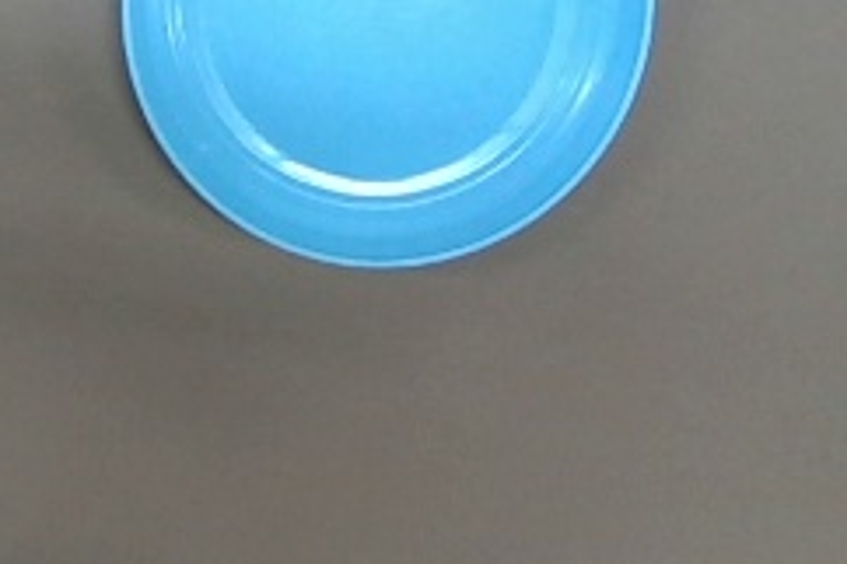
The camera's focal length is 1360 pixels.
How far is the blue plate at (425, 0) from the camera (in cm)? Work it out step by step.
Real size ≈ 19.7 cm
Edges: (124, 0), (652, 0)
Size in pixels = 652 - 124 = 528 px
Distance = focal length · real size / size in pixels = 1360 · 19.7 / 528 = 50.7 cm
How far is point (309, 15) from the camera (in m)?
0.516
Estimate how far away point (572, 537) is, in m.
0.567
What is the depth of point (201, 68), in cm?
51.2
